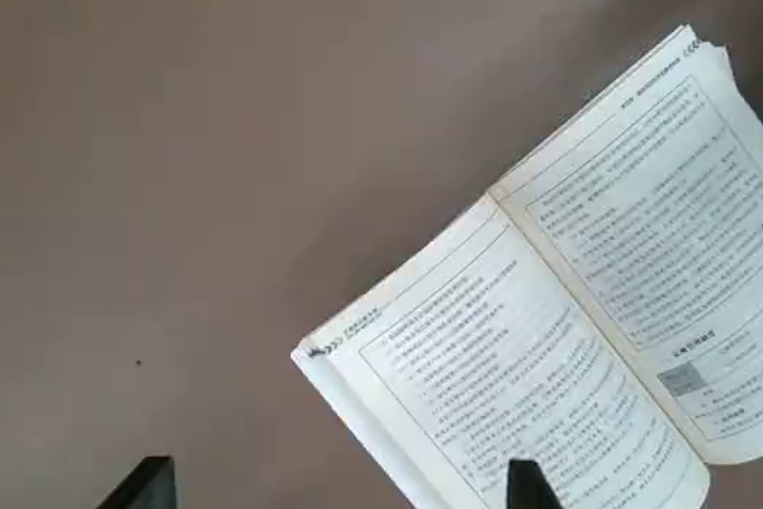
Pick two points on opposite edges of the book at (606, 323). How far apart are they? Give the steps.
Physical span ≈ 23.5 cm
Endpoints: (492, 186), (723, 463)
Apparent span = √((723 − 492)² + (463 − 186)²) = 361 px
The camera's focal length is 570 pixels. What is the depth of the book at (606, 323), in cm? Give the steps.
Depth = focal length × physical span ÷ apparent span = 570 × 23.5 ÷ 361 = 37.1 cm
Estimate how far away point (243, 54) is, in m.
0.347
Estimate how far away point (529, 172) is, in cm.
33.9
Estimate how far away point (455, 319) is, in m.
0.328
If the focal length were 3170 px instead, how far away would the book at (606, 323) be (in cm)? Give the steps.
Depth = focal length × physical span ÷ apparent span = 3170 × 23.5 ÷ 361 = 206.4 cm
